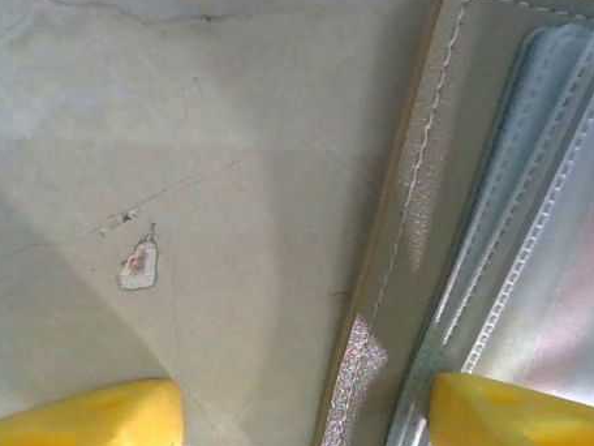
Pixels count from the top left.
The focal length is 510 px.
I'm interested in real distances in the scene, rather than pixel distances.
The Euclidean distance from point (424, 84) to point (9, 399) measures 8 cm.
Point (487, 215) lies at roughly 8 cm from the camera.
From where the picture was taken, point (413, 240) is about 8 cm away.
